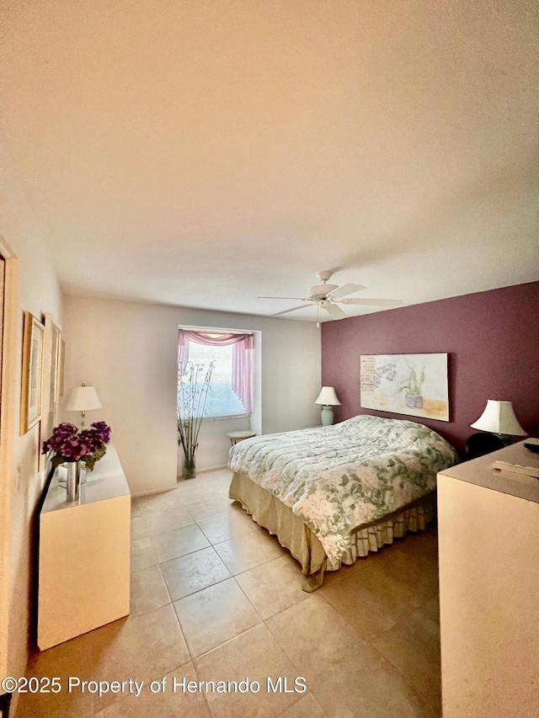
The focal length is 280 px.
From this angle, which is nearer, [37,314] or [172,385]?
[37,314]

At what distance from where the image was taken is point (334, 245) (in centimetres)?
192

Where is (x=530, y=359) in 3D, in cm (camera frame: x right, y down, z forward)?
(253, 1, 271)

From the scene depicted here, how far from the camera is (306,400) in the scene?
510cm

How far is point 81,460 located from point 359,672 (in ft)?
6.68

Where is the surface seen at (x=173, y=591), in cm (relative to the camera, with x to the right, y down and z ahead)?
(-69, 167, 201)

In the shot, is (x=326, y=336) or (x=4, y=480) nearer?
(x=4, y=480)

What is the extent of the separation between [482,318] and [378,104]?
2.98 m

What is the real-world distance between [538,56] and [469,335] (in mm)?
2931

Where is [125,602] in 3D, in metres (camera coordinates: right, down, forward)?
(-0.94, 1.59, 1.82)

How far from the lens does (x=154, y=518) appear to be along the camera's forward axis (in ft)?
9.85

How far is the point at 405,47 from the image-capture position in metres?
0.73

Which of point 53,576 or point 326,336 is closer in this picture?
point 53,576

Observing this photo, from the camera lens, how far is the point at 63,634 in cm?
165

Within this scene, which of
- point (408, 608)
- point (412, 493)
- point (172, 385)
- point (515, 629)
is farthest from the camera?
point (172, 385)

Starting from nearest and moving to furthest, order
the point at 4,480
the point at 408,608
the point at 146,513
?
the point at 4,480 < the point at 408,608 < the point at 146,513

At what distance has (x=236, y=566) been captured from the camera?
7.40 feet

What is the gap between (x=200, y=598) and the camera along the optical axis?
76.7 inches

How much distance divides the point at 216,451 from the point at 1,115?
4220 millimetres

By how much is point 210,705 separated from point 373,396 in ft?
11.6

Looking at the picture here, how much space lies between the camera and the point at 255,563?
2.29m

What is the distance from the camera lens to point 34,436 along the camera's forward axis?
5.50 feet

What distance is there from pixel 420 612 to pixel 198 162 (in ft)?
9.45
